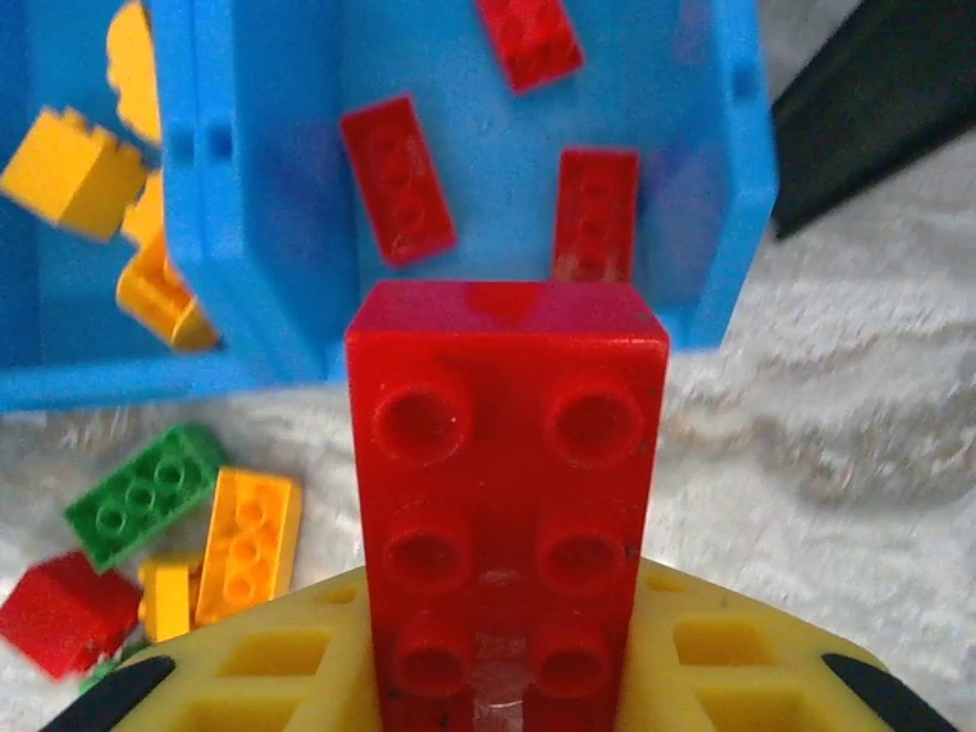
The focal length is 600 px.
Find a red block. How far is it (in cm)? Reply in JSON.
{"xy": [507, 397], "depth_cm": 5.9}
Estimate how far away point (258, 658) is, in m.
0.07
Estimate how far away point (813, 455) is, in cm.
25.7
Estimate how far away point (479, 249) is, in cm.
26.6
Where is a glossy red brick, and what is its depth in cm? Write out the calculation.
Pixel: (598, 179)
Endpoints: (556, 213), (635, 218)
Apparent span = √((635 - 556)² + (218 - 213)²) = 79 px
Physical span ≈ 3.2 cm
Depth = focal length · physical span / apparent span = 600 · 3.2 / 79 = 24.3 cm
